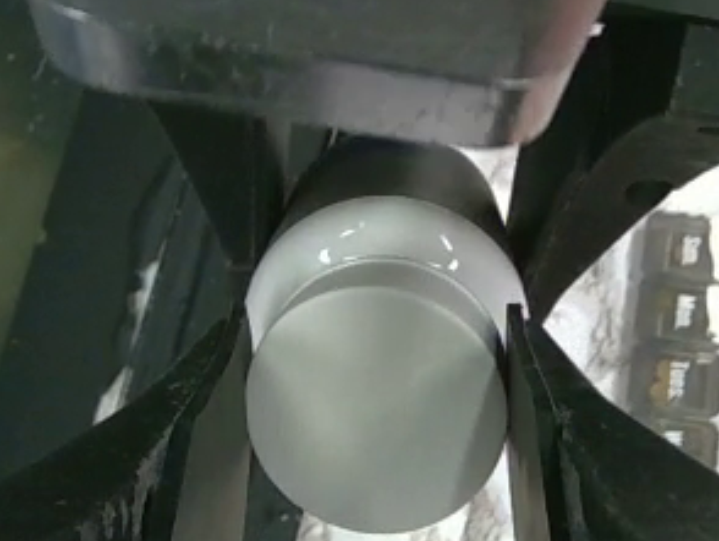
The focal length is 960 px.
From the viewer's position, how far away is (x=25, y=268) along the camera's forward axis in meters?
0.47

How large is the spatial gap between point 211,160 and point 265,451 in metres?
0.05

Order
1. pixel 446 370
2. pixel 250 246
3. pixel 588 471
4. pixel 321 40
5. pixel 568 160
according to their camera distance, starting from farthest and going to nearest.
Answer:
pixel 250 246, pixel 568 160, pixel 446 370, pixel 588 471, pixel 321 40

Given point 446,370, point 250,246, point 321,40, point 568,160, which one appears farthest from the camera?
point 250,246

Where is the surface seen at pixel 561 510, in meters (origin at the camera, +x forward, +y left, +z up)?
(0.083, -0.018, -0.021)

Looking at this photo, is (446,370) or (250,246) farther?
(250,246)

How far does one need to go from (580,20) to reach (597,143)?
0.09 meters

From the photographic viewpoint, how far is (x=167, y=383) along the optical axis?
120 millimetres

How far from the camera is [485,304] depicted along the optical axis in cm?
15.6

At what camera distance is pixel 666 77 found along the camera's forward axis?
0.12 m

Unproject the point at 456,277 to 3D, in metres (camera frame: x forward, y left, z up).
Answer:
(0.155, -0.016, -0.001)

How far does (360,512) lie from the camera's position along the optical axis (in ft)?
0.48

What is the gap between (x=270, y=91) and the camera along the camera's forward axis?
0.07 m

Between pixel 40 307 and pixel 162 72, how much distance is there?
1.378 ft

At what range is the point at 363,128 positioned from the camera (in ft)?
0.24

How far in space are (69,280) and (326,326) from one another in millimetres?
354

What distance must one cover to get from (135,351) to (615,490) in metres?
0.40

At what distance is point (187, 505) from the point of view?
0.311 feet

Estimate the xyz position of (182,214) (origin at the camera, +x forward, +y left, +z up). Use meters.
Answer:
(0.462, 0.084, 0.027)

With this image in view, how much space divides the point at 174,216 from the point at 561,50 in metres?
0.41

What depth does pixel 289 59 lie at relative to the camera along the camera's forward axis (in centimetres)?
6.8

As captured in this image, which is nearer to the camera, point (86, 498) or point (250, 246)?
point (86, 498)

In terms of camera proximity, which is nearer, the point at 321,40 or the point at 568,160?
the point at 321,40
